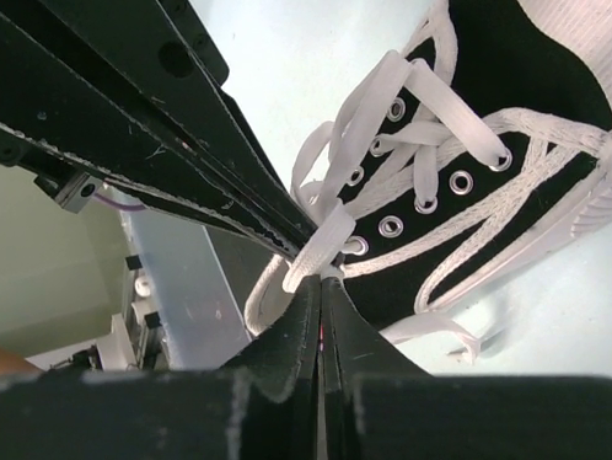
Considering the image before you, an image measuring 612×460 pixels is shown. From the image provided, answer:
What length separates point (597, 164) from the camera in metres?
0.138

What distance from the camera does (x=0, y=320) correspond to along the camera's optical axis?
5.780 ft

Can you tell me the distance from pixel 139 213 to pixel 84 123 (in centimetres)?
78.6

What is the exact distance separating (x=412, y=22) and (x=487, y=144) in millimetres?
113

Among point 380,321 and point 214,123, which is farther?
point 380,321

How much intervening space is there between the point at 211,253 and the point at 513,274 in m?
0.396

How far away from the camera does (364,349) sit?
0.285 ft

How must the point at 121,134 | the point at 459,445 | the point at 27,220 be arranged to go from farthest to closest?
1. the point at 27,220
2. the point at 121,134
3. the point at 459,445

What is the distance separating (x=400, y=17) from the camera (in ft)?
0.789

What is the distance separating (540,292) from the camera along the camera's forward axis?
0.203 m

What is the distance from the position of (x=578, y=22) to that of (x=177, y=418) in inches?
5.94

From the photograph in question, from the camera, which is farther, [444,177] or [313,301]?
[444,177]

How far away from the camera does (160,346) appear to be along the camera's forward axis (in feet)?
3.099

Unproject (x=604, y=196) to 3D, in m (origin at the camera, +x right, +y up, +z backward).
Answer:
(0.094, 0.011, -0.146)

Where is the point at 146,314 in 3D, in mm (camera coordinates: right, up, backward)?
(-289, -153, -885)

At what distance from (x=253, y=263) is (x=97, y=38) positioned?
1.176ft

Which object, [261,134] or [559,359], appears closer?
[559,359]

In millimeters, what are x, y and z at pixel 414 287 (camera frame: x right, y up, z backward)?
(44, -23, -191)

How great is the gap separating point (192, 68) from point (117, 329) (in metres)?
1.144

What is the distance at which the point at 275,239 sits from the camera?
14.5cm

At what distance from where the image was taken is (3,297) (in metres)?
1.722

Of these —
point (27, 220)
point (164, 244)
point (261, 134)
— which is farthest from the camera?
point (27, 220)

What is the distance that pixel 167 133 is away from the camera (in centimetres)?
12.6
